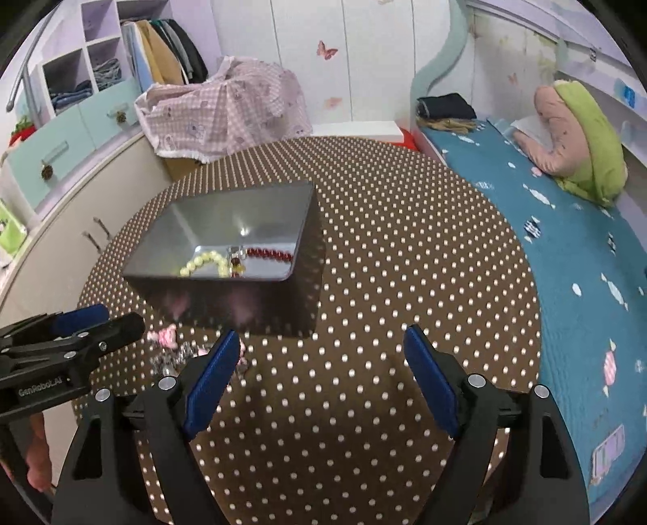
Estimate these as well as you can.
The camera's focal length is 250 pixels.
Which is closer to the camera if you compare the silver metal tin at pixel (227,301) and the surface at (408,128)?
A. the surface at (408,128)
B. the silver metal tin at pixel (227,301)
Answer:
B
